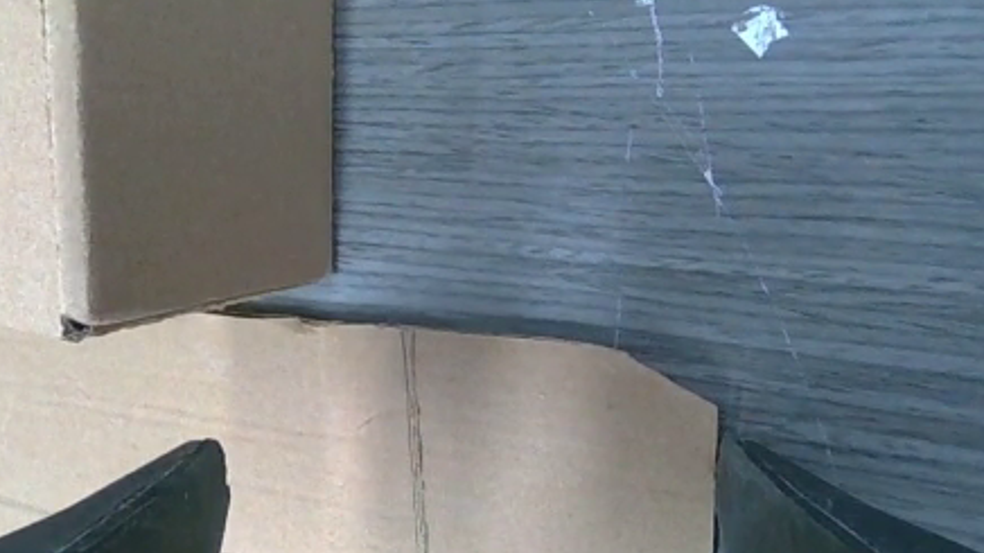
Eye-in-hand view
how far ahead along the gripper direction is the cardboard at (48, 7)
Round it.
3 centimetres.

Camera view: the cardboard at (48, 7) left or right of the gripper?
Left.

